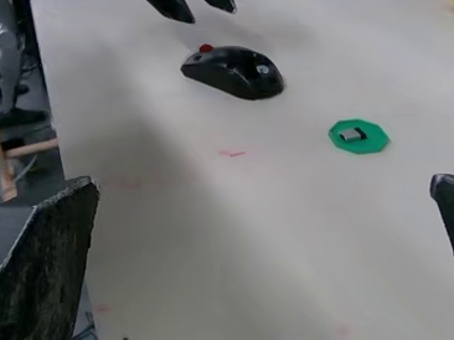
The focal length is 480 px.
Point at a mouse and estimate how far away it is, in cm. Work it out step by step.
Location: (240, 71)
Endpoints: (194, 53), (283, 89)
Span in the image = sqrt((283 - 194)^2 + (89 - 53)^2) = 96 px
Physical span: about 9.8 cm
Depth = focal length * physical span / span in the image = 480 * 9.8 / 96 = 49.0 cm
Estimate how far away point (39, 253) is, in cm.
7.1
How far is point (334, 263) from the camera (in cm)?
29.0
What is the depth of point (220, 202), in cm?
34.2
